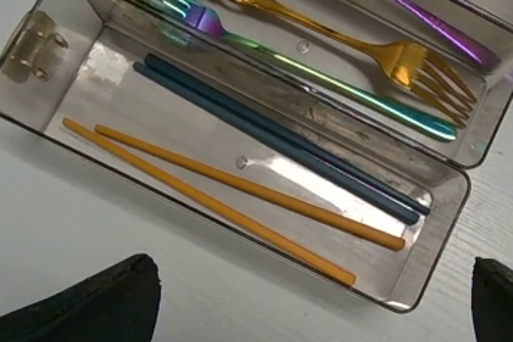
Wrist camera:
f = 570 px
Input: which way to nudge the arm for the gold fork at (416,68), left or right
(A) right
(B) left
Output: (A) right
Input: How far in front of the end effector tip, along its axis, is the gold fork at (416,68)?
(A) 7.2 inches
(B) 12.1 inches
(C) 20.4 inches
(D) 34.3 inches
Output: (A) 7.2 inches
